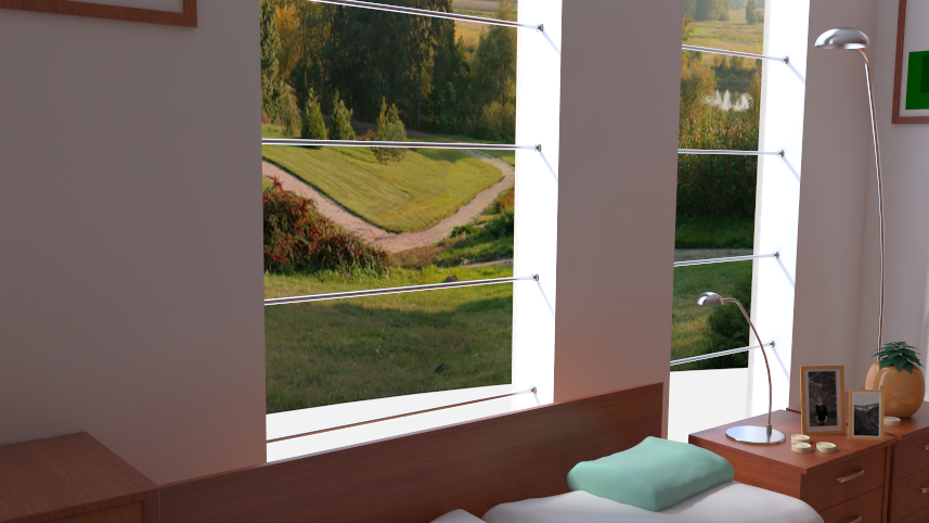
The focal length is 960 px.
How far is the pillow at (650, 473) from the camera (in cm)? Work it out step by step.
Opposite edges: (567, 479), (733, 469)
Physical size: about 40.6 cm
Apparent size = sqrt((733 - 567)^2 + (479 - 469)^2) = 166 px
Depth = focal length * physical size / apparent size = 960 * 40.6 / 166 = 234.8 cm
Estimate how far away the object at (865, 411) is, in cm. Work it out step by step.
Opposite edges: (865, 389), (865, 438)
Physical size: about 13.4 cm
Apparent size = 438 - 389 = 49 px
Depth = focal length * physical size / apparent size = 960 * 13.4 / 49 = 262.5 cm
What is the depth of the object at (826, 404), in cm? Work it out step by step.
Opposite edges: (821, 365), (823, 433)
Physical size: about 18.9 cm
Apparent size = sqrt((823 - 821)^2 + (433 - 365)^2) = 68 px
Depth = focal length * physical size / apparent size = 960 * 18.9 / 68 = 266.8 cm
